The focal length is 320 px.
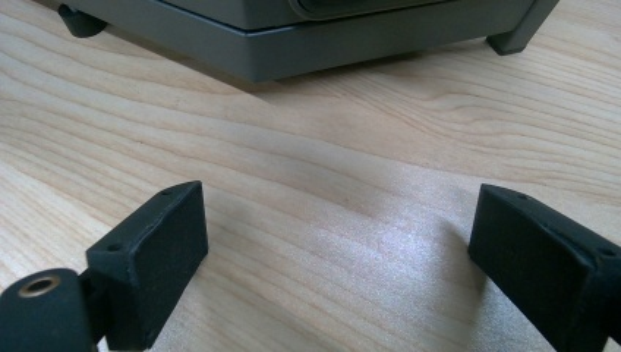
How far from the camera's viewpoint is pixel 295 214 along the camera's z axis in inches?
5.04

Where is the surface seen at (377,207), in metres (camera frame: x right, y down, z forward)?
(0.027, 0.013, 0.130)

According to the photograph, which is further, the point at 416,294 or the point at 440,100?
the point at 440,100

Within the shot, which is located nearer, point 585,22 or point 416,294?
point 416,294

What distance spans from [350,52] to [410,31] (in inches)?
1.19

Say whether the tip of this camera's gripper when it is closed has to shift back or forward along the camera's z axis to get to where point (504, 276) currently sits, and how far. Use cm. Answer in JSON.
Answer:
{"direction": "back", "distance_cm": 3.1}

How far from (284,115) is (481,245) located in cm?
10.1

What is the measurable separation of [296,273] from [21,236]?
10.5cm

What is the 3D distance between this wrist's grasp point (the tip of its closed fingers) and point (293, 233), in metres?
0.025

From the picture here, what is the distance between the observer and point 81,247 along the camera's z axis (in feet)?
0.387

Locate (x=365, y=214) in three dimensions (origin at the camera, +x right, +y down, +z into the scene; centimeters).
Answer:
(2.2, 1.6, 12.8)

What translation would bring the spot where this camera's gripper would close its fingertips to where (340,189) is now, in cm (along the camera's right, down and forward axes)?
(0.4, -0.1, 2.2)

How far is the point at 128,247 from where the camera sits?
0.060m

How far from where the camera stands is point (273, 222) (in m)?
0.126

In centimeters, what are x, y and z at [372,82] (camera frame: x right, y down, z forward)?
(3.3, -4.8, 16.6)

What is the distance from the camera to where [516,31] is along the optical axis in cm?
16.7

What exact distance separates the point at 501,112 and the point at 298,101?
0.101 meters

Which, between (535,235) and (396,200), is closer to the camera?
(535,235)

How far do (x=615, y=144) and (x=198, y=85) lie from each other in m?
0.202

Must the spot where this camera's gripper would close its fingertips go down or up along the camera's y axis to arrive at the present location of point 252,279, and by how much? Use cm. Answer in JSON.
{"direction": "down", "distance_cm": 3.1}

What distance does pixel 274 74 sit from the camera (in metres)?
0.139

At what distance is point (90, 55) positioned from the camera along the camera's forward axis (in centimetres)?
17.3

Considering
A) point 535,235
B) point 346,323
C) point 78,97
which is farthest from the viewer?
point 78,97

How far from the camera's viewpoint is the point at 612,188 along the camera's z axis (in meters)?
0.134

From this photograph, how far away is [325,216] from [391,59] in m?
0.101

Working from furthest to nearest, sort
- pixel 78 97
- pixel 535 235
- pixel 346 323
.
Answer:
pixel 78 97 > pixel 346 323 > pixel 535 235

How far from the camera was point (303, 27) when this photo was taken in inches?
4.96
